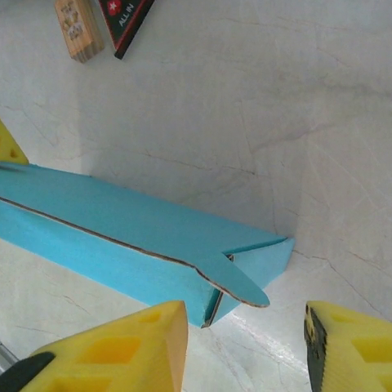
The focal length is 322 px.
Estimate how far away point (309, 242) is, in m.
0.23
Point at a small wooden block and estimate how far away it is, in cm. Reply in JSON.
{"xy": [77, 28], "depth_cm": 28.8}
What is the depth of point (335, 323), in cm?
7.5
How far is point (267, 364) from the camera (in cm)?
24.1
